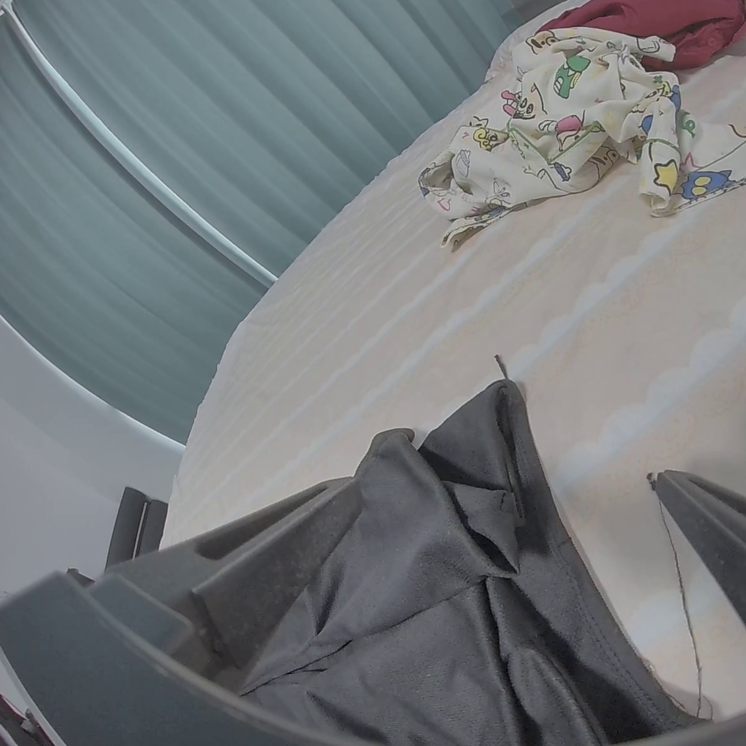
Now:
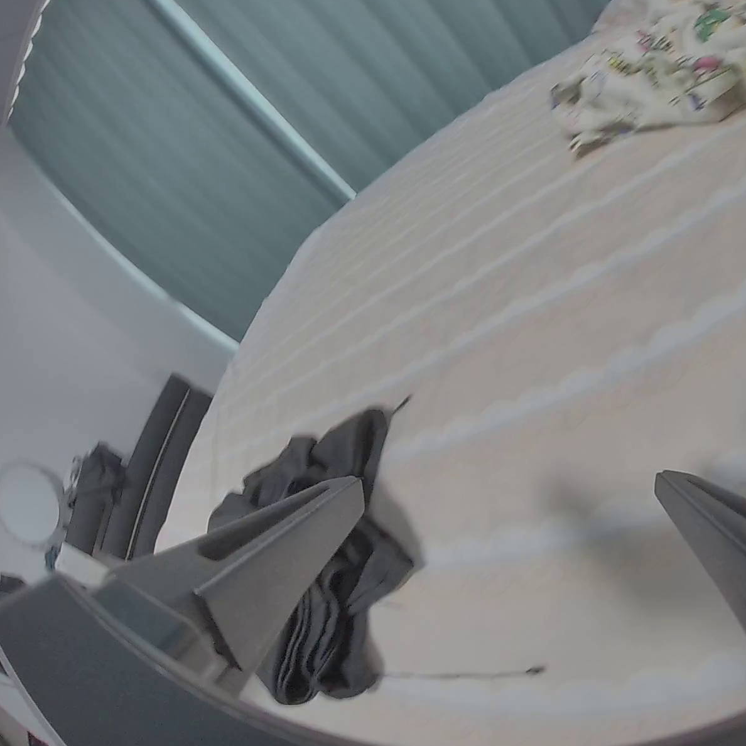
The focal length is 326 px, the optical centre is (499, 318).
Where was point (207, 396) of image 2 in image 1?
[163, 502]
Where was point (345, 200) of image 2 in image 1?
[266, 286]
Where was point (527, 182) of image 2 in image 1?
[409, 280]
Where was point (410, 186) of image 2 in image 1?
[317, 276]
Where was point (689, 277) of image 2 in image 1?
[554, 414]
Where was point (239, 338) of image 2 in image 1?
[185, 434]
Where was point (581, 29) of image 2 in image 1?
[476, 78]
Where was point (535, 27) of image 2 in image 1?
[431, 82]
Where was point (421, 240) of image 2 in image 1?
[320, 350]
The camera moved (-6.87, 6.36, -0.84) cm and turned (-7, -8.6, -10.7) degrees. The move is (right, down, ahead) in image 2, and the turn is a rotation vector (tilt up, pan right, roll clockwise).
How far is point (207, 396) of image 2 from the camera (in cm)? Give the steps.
Same point in image 1: (163, 502)
Lens distortion: too large to triangulate
Estimated depth ~ 166.8 cm
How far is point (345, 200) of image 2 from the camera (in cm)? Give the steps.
Same point in image 1: (266, 286)
Lens distortion: too large to triangulate
Estimated depth ~ 152.1 cm
